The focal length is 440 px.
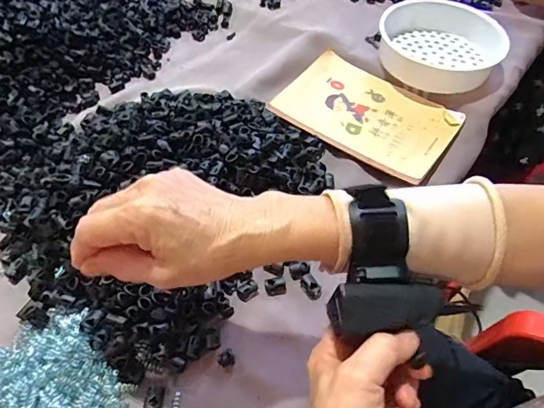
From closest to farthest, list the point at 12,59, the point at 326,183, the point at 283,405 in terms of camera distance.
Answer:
the point at 283,405, the point at 326,183, the point at 12,59

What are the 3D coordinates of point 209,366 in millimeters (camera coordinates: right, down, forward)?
(-54, 138, 370)

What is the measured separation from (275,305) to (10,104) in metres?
0.389

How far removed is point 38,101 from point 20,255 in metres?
0.213

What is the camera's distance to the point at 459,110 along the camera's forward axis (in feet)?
1.820

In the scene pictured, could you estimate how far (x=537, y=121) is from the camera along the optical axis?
0.749 m

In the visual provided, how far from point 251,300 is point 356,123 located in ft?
0.869

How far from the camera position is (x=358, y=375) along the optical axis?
0.244m

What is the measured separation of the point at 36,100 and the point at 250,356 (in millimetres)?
404

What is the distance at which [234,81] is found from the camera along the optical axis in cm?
60.5

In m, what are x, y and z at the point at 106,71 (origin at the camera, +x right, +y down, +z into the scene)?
(-0.221, -0.178, 0.582)

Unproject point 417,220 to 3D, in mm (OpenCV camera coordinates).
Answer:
(92, 10, 275)

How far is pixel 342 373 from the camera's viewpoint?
0.249m

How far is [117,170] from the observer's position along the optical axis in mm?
423

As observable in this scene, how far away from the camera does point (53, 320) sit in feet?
1.225

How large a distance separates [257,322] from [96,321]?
0.136 metres

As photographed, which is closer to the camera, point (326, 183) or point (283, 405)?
point (283, 405)

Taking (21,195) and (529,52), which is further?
(529,52)

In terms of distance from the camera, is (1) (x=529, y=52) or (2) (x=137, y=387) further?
(1) (x=529, y=52)

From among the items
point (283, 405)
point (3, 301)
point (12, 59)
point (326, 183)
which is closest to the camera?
point (283, 405)

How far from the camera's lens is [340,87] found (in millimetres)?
580

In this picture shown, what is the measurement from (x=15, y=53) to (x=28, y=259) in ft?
0.936

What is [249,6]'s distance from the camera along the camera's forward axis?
0.674m
